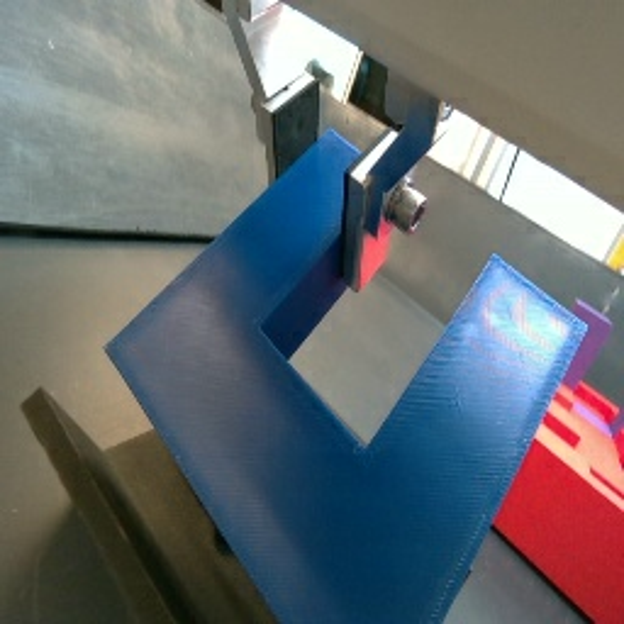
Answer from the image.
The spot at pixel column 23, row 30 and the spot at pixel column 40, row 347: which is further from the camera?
The spot at pixel column 23, row 30
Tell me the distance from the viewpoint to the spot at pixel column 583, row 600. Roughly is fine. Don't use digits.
Twenty-one centimetres
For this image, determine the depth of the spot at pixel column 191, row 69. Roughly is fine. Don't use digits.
Thirty-eight centimetres
